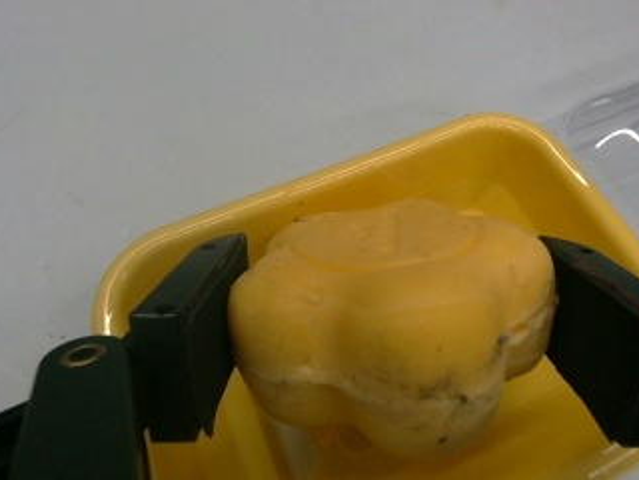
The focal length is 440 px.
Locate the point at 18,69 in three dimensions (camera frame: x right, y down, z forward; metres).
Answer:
(-0.127, -0.073, 0.191)

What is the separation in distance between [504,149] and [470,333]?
0.257 ft

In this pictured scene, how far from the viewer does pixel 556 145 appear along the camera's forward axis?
11.6 centimetres

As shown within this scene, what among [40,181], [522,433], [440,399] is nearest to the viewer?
[440,399]

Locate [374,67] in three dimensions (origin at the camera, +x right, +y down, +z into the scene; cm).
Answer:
(2.3, -7.3, 18.2)

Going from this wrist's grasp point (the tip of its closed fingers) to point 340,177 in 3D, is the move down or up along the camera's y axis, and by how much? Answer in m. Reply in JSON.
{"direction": "up", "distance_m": 0.024}

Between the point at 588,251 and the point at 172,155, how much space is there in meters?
0.142

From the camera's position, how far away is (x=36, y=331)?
139 mm

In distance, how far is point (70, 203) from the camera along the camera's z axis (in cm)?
16.0

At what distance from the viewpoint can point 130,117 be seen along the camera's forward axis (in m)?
0.177

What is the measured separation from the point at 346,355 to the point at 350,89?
5.36 inches

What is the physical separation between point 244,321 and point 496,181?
0.306 feet

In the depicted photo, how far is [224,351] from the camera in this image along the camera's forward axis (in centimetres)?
8.1

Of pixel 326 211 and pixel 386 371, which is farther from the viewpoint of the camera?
pixel 326 211

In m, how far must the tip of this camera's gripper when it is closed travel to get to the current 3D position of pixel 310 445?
0.052

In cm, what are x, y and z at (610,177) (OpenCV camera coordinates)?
(10.7, -2.3, 15.2)

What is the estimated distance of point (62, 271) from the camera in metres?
0.148

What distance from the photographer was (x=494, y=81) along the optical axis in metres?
0.176

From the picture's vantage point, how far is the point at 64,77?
18.8 centimetres

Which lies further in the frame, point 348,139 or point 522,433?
point 348,139

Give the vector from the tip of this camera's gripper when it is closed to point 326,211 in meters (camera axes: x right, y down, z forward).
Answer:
(-0.015, -0.015, 0.006)

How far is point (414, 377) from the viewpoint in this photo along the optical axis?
62mm

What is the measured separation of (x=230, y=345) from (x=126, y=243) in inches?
3.43

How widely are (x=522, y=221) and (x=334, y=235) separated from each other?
0.246 ft

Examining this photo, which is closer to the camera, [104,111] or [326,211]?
[326,211]

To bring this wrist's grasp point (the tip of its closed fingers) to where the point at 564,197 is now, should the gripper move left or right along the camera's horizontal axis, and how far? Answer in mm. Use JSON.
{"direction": "right", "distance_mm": 50}

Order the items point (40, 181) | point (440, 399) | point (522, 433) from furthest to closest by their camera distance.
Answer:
point (40, 181) > point (522, 433) > point (440, 399)
